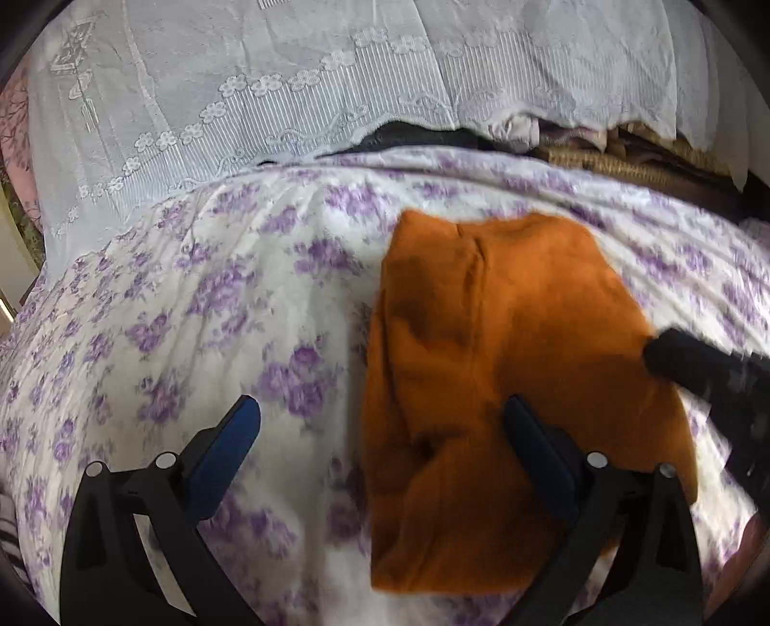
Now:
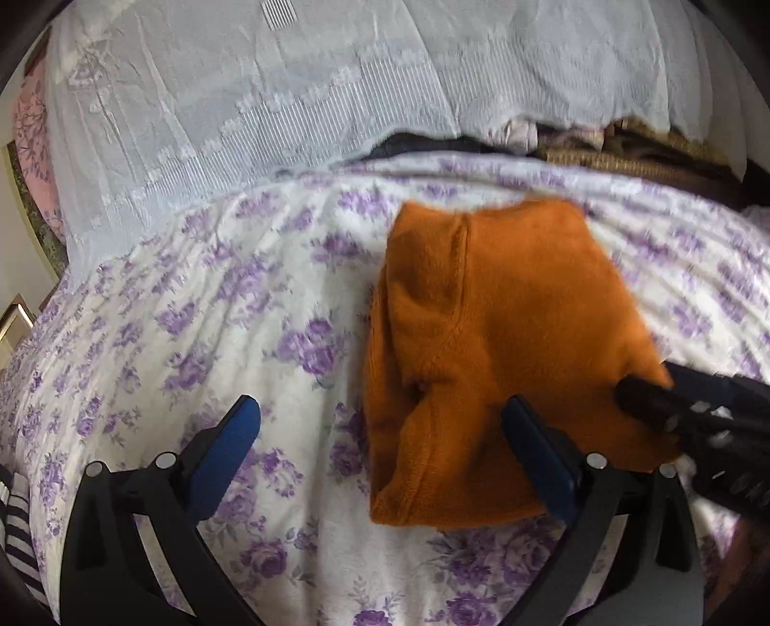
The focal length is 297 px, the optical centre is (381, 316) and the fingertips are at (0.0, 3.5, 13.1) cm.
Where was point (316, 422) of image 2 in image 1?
[307, 477]
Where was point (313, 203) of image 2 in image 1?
[298, 199]
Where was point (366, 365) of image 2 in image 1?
[363, 406]
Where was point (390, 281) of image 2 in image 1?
[390, 309]
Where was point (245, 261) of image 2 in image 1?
[221, 267]
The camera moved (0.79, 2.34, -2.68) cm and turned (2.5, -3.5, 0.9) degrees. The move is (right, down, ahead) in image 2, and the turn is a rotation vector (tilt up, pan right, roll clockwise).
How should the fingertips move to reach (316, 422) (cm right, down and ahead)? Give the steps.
Same point in image 1: (307, 477)
Lens distortion: too large to triangulate
Depth by eye ≈ 14.0 cm
Right of the camera ≈ -3.2 cm
Down from the camera ≈ 5.3 cm
From the fingertips = (right, down, depth) - fingertips = (-3.2, 5.3, 14.0) - (0.0, 3.5, 13.1) = (-3.2, 1.8, 0.9) cm
Between the fingers? no
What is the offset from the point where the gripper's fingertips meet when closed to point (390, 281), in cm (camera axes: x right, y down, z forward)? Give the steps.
Same point in image 1: (390, 309)
Lens distortion: small
With the camera's turn undone = (390, 309) rotated by (-2.5, 3.5, -0.9) degrees = (408, 322)
Disparity in y = 322 - 281 = 41 px
Pixels from centre = 322 - 316 = 6 px
Depth = (focal length · move down - pixels from centre · move ahead) / disparity = (297 · 2.34 - 6 · (-2.68)) / 41 = (694.98 - (-16.08)) / 41 = 711.06 / 41 = 17.3 cm
Right of the camera = (x - centre x) · depth / focal length = (390 - 381) · 17.3 / 297 = 0.5 cm
Down from the camera = (y - centre y) · depth / focal length = (281 - 316) · 17.3 / 297 = -2.0 cm
From the fingertips = (right, down, depth) - fingertips = (0.5, -2.0, 17.3) - (0.0, 3.5, 13.1) = (0.5, -5.5, 4.2) cm
Between the fingers? no
